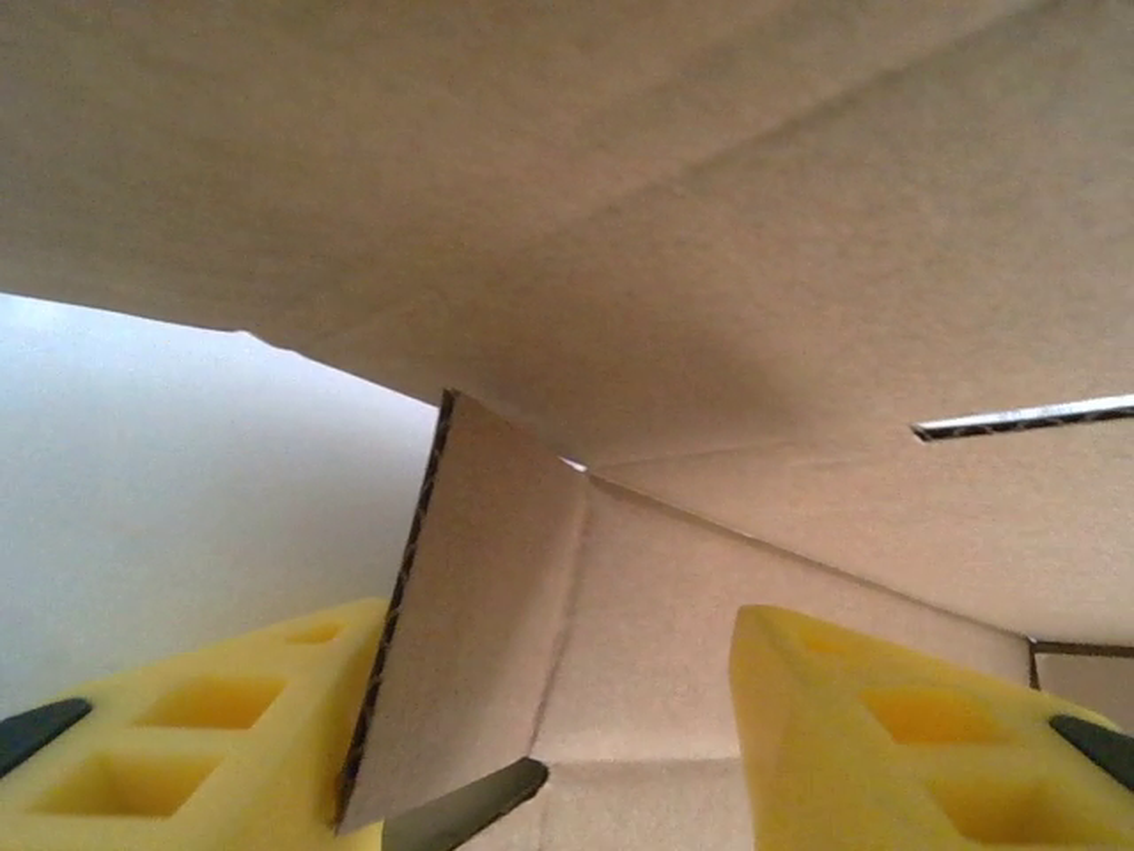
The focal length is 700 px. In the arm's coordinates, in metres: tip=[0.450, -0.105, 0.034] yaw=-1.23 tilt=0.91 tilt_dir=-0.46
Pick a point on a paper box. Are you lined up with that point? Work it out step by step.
Paper box: at (553, 651)
Going straight down, the gripper lands at: (531, 627)
Offset right in the image ~ 0.011 m
Offset up in the image ~ -0.006 m
Image right, in the arm's axes = (cos(yaw), sin(yaw)) = (cos(-1.23), sin(-1.23)) = (0.334, -0.942)
Image up, in the arm's axes = (-sin(yaw), cos(yaw)) = (0.942, 0.334)
Move = offset right * image right + offset up * image up = 0.011 * (0.334, -0.942) + (-0.006) * (0.942, 0.334) = (-0.002, -0.012) m
Goal = tip + move = (0.450, -0.105) + (-0.002, -0.012) = (0.448, -0.117) m
Distance to move = sqrt((-0.002)**2 + (-0.012)**2) = 0.012 m
Lined up (within 0.02 m)? 0.012 < 0.02, so yes
